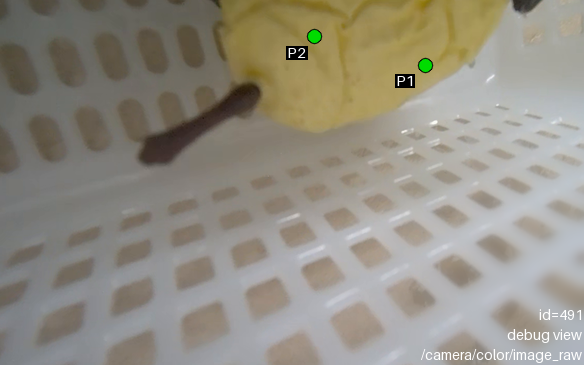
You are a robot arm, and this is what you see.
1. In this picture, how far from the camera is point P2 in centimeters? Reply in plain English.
The camera is 7.1 centimeters from point P2.
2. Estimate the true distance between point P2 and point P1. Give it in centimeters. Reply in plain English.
Estimated: 2.5 centimeters.
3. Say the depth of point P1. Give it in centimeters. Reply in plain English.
The depth is 7.4 centimeters.
